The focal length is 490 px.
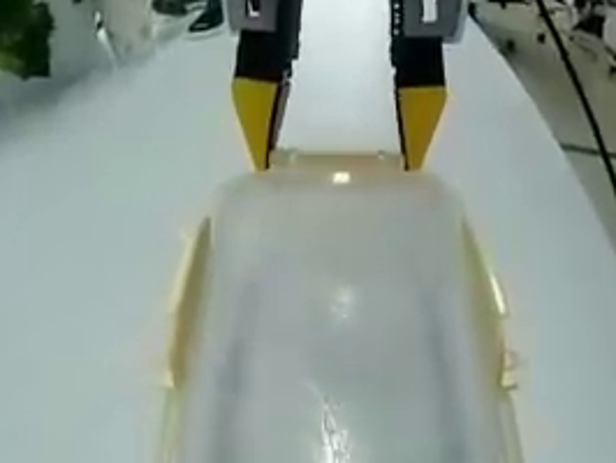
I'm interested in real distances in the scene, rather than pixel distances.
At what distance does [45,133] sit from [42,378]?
12.69 inches

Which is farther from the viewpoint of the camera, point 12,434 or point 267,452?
point 12,434

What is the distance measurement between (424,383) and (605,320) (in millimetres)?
131

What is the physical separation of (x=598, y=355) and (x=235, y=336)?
19.4 centimetres

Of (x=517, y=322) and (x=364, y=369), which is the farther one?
(x=517, y=322)

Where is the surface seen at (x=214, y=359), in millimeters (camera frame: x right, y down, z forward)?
(-44, 57, 218)

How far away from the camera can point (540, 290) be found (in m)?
0.266

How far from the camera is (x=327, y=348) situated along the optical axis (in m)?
0.220

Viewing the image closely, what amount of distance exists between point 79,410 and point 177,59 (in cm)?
46.5

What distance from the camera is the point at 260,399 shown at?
0.203 meters

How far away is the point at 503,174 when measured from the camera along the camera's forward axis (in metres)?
0.356

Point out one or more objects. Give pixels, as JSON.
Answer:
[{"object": "clear lidded plastic food container", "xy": [336, 394]}]

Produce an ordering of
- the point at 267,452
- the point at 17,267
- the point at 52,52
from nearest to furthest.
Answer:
1. the point at 267,452
2. the point at 17,267
3. the point at 52,52

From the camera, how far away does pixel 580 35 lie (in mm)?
2936

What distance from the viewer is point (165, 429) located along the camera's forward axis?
20.0 centimetres

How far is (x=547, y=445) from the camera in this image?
193 millimetres

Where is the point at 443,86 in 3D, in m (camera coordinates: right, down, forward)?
(0.055, -0.065, 0.202)

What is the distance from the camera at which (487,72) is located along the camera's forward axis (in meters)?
0.512
